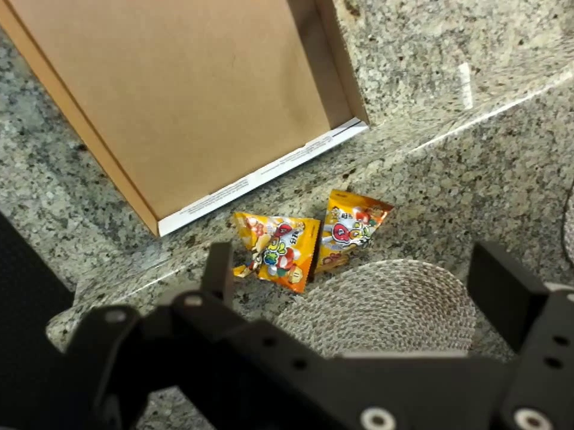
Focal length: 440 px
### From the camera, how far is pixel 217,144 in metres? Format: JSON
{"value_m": 0.583}

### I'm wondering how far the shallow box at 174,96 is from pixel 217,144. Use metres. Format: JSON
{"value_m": 0.083}

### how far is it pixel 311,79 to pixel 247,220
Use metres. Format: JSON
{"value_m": 0.218}

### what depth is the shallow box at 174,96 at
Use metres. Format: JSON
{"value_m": 0.540}

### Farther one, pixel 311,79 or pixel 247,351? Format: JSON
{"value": "pixel 311,79"}

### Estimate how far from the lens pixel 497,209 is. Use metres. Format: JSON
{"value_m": 0.635}

